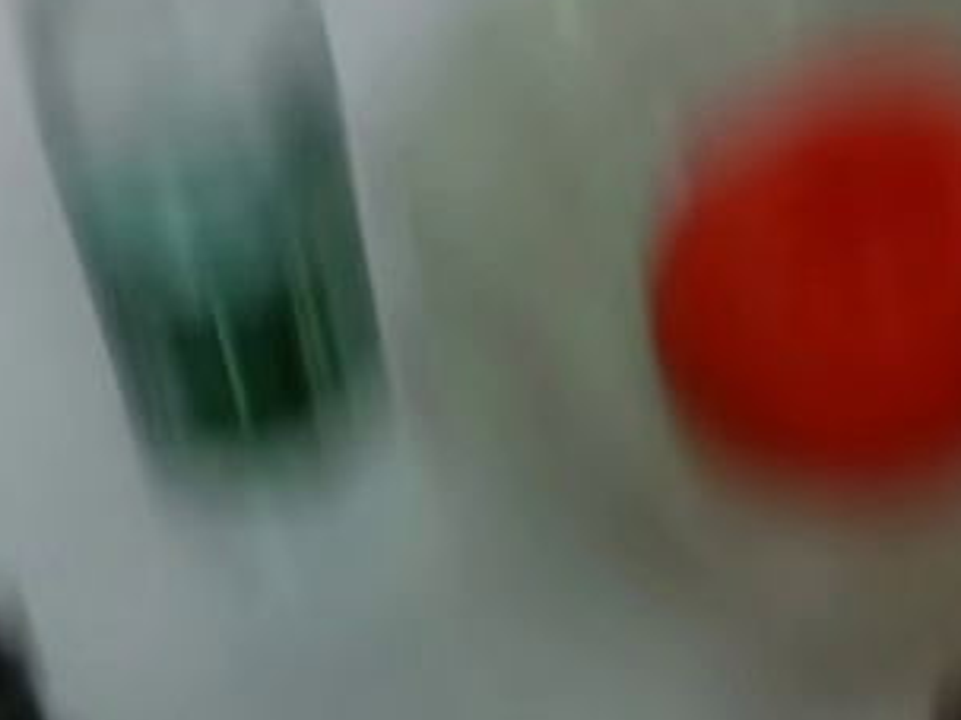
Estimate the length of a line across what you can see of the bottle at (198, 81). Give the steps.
Actual size ≈ 5.7 cm
Endpoints: (41, 115), (329, 53)
Apparent size = √((329 − 41)² + (115 − 53)²) = 295 px
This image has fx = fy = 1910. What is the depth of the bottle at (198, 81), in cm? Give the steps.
Distance from the camera = focal length × actual size / apparent size = 1910 × 5.7 / 295 = 36.9 cm
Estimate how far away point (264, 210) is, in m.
0.369
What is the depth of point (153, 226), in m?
0.368
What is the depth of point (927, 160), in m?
0.388
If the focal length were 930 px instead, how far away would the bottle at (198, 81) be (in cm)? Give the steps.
Distance from the camera = focal length × actual size / apparent size = 930 × 5.7 / 295 = 18.0 cm
